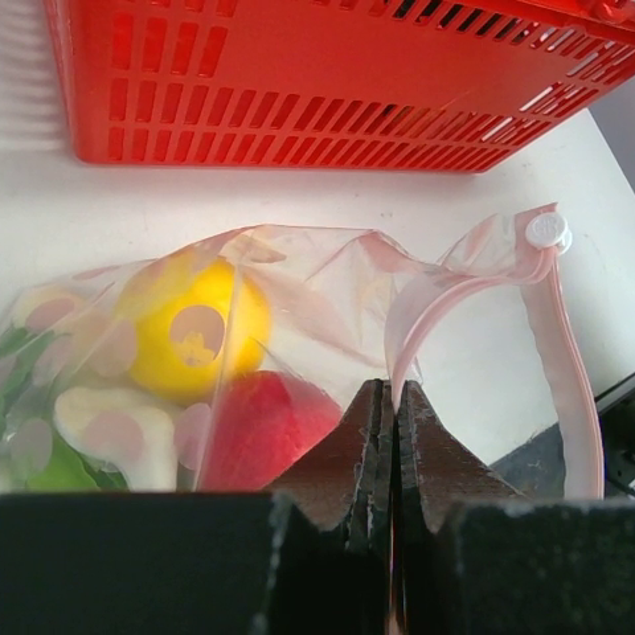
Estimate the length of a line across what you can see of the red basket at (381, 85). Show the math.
True size ≈ 39.4 cm
Edges: (62, 85), (618, 85)
Size in pixels = 618 - 62 = 556 px
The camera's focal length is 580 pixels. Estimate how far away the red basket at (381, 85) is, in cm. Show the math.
Depth = focal length × true size / size in pixels = 580 × 39.4 / 556 = 41.1 cm
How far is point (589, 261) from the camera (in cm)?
64.0
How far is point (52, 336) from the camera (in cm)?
30.8
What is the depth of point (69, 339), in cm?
30.3
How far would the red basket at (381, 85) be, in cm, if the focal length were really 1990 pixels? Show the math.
Depth = focal length × true size / size in pixels = 1990 × 39.4 / 556 = 141.0 cm
